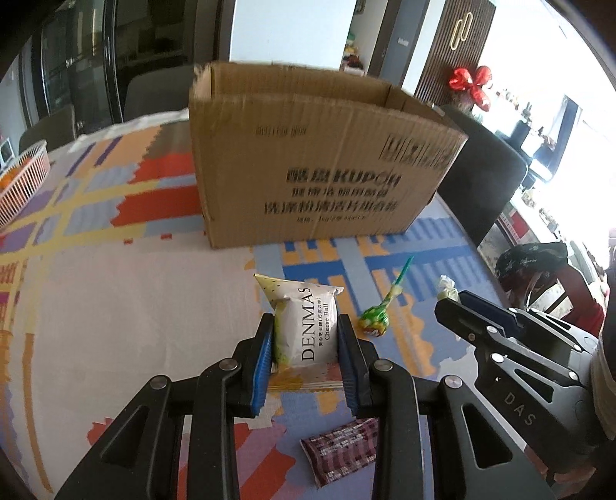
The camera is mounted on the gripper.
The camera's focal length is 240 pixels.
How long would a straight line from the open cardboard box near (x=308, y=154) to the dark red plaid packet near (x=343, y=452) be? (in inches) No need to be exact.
9 inches
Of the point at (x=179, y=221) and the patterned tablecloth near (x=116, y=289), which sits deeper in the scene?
The point at (x=179, y=221)
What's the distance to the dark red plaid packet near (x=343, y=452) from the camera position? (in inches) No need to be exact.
5 inches
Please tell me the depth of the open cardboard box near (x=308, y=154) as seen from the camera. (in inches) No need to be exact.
6 inches
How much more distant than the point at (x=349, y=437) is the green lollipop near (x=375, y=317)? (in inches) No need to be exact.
2 inches
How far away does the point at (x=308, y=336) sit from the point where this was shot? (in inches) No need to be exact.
4 inches
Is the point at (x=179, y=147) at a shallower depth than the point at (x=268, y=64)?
No
